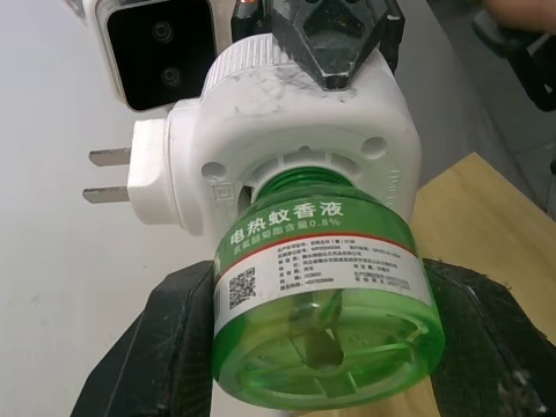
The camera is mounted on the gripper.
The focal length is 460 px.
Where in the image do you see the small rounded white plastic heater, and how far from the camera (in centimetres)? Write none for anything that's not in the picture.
(x=311, y=118), 9.5 cm
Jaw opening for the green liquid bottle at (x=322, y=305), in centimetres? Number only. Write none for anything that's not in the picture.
3.7
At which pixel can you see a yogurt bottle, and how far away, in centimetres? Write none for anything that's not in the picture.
none
